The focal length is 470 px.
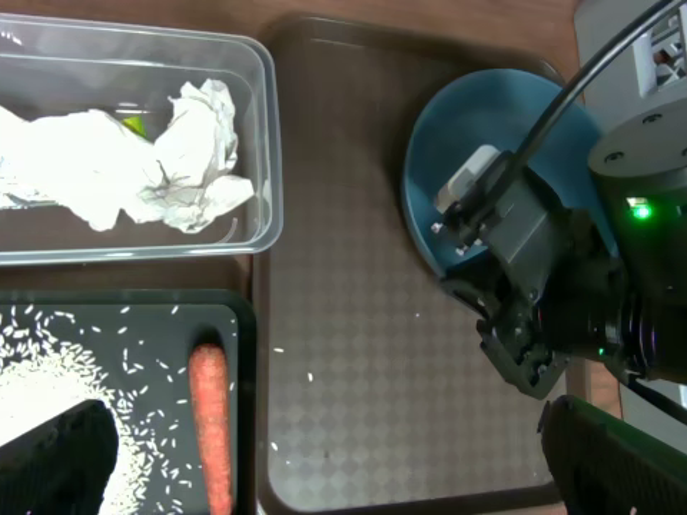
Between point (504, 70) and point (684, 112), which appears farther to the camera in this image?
point (504, 70)

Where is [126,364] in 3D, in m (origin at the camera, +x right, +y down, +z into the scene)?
(-0.155, 0.076, 0.324)

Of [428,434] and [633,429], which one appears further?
[428,434]

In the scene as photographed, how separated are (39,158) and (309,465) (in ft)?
0.96

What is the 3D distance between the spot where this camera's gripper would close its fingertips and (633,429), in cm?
5.5

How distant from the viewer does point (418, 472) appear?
0.38m

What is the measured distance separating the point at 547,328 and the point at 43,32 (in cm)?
32.0

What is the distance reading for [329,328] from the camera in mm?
374

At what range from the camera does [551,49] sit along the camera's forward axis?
47.8 centimetres

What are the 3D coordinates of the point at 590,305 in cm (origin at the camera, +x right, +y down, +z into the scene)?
(11.9, 2.3, 22.8)

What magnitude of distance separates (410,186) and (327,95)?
0.11 meters

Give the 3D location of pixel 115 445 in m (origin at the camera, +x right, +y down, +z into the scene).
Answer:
(-0.050, 0.041, 0.098)

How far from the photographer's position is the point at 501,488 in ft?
1.33

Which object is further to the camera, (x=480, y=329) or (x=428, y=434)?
(x=428, y=434)

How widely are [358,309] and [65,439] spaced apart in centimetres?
31.1

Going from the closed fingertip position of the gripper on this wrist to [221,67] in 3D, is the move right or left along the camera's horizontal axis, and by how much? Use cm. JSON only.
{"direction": "left", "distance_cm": 7.5}

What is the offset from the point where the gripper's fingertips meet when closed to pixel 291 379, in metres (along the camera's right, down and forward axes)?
(-0.036, 0.061, 0.264)

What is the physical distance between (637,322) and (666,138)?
3.29 inches

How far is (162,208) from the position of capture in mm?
316

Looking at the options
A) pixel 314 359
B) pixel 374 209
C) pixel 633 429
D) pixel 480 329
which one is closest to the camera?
pixel 633 429

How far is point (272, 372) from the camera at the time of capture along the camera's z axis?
355mm

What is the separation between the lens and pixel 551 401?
42.5cm

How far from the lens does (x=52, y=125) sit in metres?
0.30

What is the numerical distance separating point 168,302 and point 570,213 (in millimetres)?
271

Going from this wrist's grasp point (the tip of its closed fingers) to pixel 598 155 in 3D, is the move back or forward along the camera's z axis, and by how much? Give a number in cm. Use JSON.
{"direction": "forward", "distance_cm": 9.0}

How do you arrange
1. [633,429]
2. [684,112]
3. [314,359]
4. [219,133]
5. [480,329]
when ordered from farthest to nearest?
[314,359]
[219,133]
[480,329]
[684,112]
[633,429]

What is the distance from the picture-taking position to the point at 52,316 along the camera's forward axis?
31.2cm
